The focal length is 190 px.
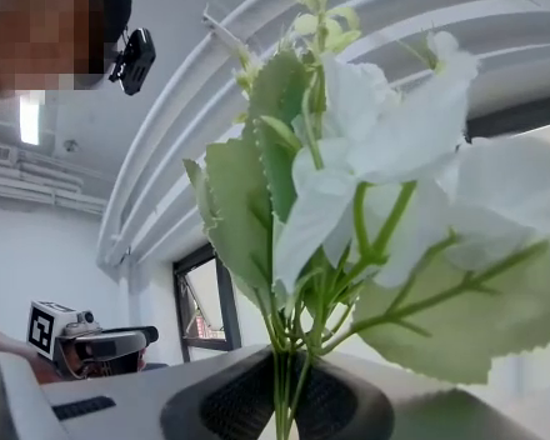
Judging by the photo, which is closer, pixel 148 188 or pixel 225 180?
pixel 225 180

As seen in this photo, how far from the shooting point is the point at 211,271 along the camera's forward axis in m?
1.595

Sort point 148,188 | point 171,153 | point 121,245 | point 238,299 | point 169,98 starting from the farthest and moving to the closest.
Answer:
point 121,245 > point 238,299 > point 148,188 > point 171,153 > point 169,98

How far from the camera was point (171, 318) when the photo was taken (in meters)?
1.640

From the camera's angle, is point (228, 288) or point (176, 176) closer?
point (176, 176)

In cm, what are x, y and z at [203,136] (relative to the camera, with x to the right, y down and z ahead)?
(-33.5, -39.3, 84.2)

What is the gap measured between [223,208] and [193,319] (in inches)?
84.86

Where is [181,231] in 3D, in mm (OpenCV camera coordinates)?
(-720, 79, 1389)

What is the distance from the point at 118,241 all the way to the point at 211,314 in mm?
1186

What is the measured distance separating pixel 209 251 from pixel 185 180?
2.149 ft

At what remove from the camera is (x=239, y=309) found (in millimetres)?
1293

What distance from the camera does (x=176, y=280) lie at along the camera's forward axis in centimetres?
184.0

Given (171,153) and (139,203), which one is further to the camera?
(139,203)

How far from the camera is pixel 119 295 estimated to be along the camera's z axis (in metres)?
1.813

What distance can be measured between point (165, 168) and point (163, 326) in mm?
1535

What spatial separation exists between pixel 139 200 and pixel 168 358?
149.9 cm

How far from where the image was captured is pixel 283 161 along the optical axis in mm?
76

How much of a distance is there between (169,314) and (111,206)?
46.57 inches

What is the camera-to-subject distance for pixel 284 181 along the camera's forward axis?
76 mm

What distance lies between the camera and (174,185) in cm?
109.0

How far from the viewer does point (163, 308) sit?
5.348ft

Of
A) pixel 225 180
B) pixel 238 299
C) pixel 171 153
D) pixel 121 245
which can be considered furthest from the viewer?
pixel 121 245

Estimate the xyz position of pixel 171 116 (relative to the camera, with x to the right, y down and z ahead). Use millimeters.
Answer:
(-423, -433, 700)
